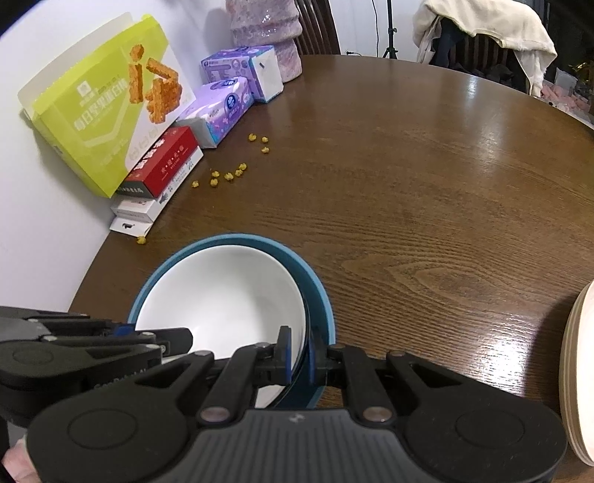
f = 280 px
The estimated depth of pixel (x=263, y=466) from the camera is 4.0 cm.
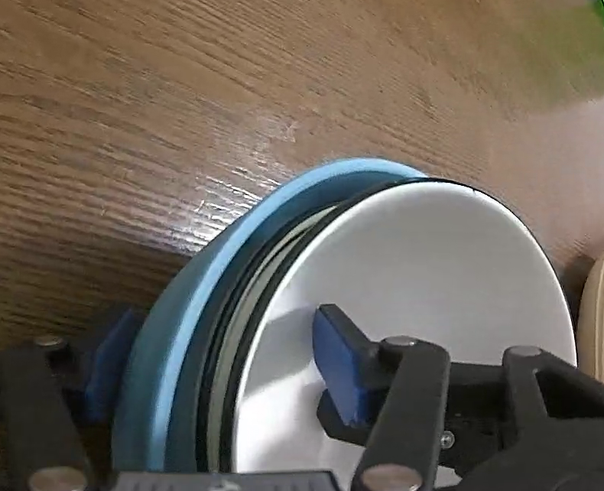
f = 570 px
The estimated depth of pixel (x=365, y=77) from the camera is 28.1 cm.
